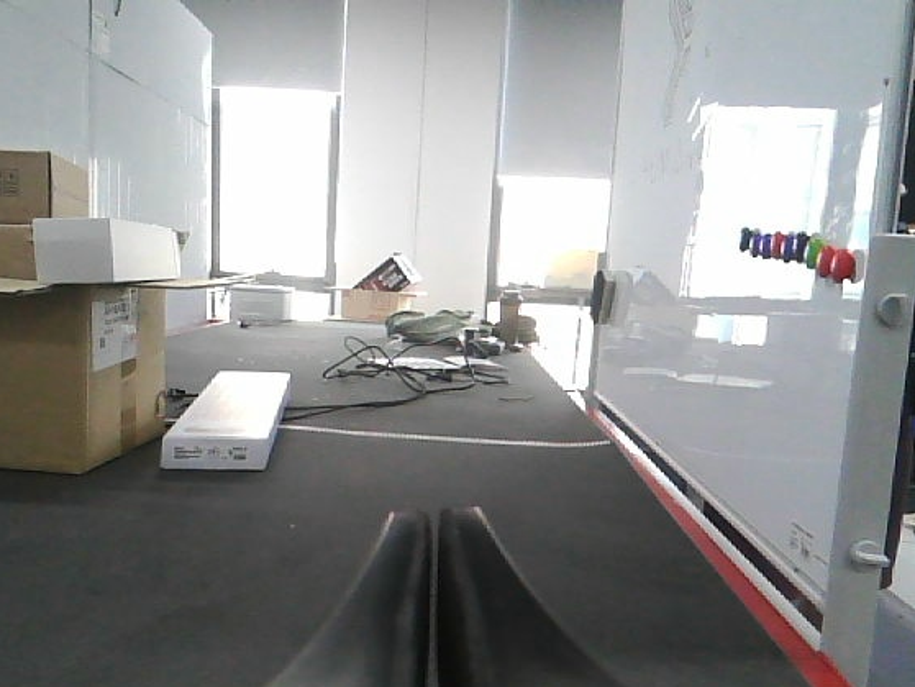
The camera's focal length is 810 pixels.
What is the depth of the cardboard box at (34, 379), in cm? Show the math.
Actual span ≈ 22.3 cm
Edge pixels: (34, 295), (34, 469)
Span in the image = 469 − 295 = 174 px
Distance = focal length × actual span / span in the image = 810 × 22.3 / 174 = 103.8 cm
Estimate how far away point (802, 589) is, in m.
0.741
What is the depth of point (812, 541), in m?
0.733
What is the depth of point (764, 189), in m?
0.891
